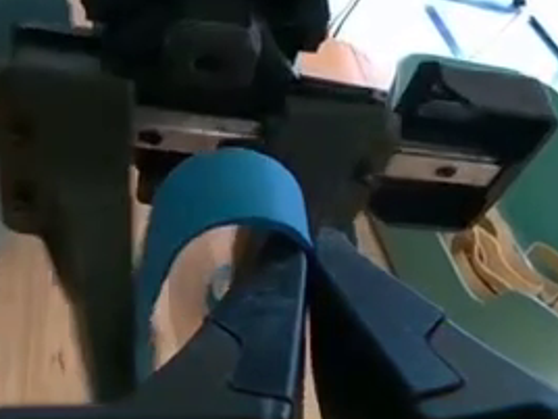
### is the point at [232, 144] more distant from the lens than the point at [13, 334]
No.

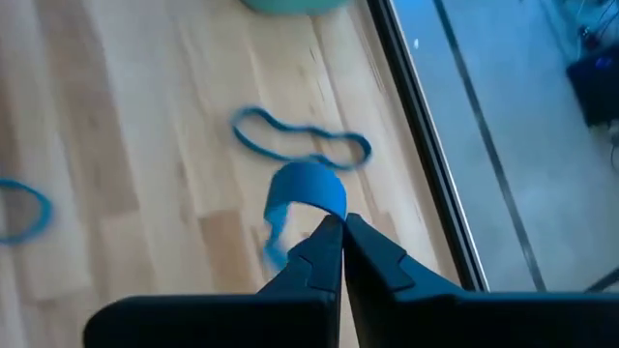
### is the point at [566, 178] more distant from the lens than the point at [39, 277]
Yes.

